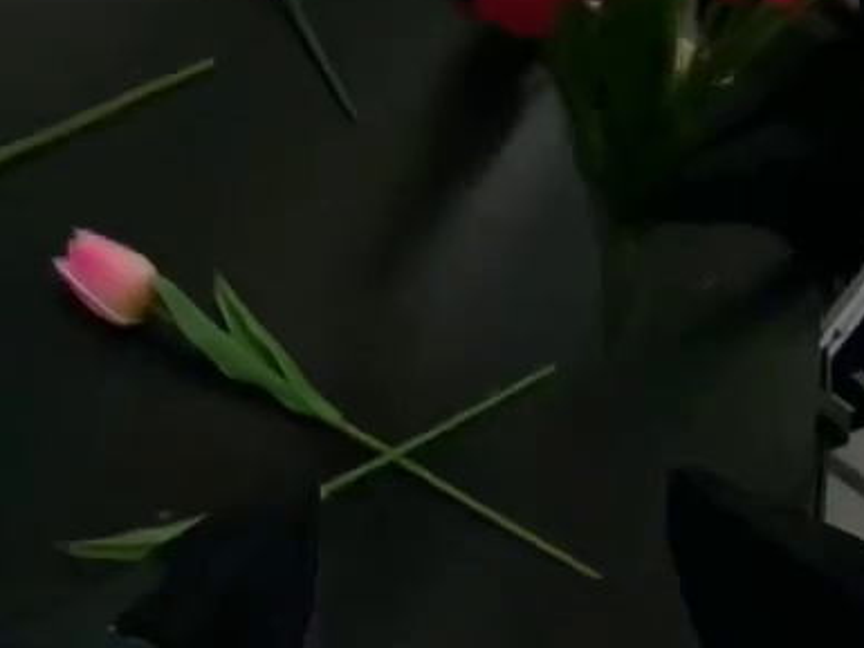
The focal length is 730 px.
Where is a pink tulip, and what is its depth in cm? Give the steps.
Pixel: (106, 272)
Edges: (65, 254), (151, 303)
Span in the image = √((151 - 65)² + (303 - 254)²) = 99 px
Physical span ≈ 4.5 cm
Distance = focal length · physical span / span in the image = 730 · 4.5 / 99 = 33.2 cm
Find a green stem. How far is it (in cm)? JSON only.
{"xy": [346, 427], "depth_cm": 38.8}
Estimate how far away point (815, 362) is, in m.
0.617
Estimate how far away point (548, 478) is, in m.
0.440
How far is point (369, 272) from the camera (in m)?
0.444
